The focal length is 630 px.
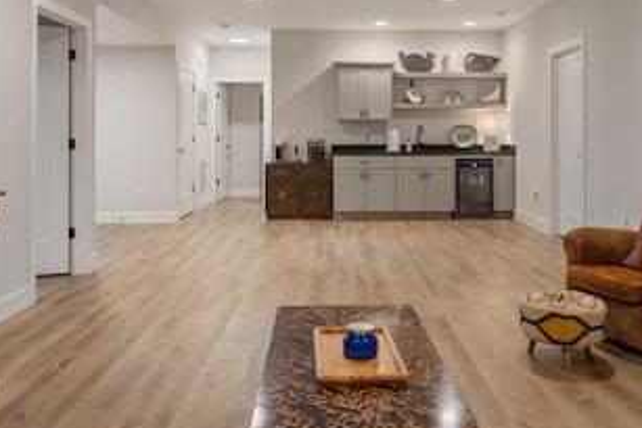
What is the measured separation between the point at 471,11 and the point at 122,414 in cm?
610

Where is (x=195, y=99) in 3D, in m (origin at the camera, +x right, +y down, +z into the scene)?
(-1.80, -1.69, 9.17)

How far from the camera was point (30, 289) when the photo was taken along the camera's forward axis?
4443mm

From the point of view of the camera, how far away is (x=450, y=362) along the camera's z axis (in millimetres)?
3291

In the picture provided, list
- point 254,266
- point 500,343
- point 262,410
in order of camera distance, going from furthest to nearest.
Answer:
point 254,266, point 500,343, point 262,410

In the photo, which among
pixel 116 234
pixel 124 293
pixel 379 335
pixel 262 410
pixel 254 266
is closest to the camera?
pixel 262 410

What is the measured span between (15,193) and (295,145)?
5114 millimetres

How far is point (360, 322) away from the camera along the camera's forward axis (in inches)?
96.9

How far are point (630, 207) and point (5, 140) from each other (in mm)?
4598

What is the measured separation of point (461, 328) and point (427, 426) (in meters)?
2.20

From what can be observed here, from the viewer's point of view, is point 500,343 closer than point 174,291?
Yes

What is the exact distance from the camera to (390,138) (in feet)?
27.7

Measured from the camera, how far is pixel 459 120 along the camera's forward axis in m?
8.85

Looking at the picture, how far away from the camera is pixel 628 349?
11.3 feet

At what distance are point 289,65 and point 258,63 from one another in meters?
1.98

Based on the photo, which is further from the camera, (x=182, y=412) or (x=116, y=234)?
(x=116, y=234)

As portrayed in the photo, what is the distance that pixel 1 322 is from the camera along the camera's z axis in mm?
4085

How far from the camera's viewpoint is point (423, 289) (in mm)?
4786

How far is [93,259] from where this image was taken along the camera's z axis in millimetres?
5535

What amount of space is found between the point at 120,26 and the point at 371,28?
3.45 meters

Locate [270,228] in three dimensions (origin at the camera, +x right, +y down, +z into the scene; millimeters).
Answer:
(-589, 145, 7805)

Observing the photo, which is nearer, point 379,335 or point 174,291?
point 379,335

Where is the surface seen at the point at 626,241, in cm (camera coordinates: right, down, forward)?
(179, 15, 365)
